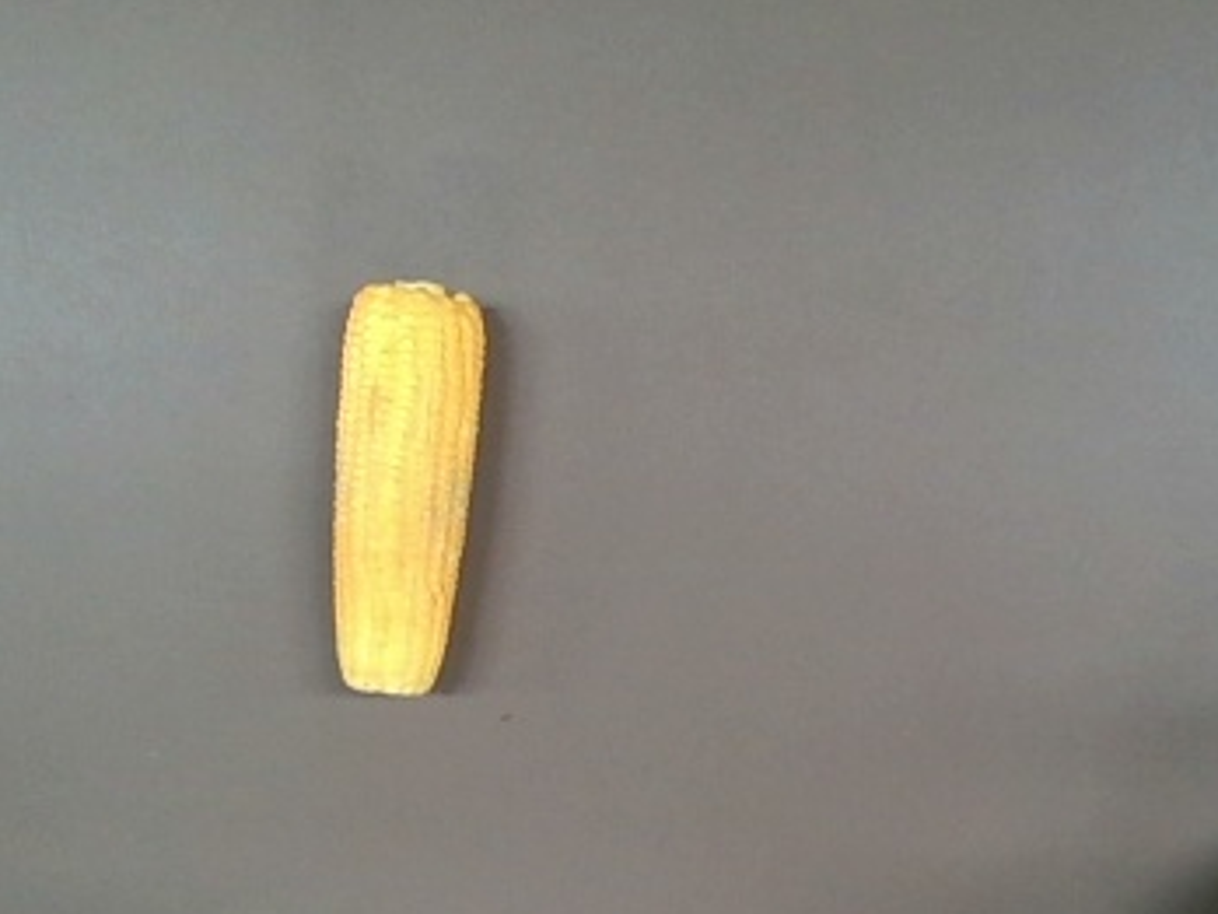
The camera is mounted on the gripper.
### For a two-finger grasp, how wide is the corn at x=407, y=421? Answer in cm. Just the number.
4.9

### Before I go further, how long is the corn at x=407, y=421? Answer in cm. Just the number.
15.1

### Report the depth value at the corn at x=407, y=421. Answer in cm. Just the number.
49.6

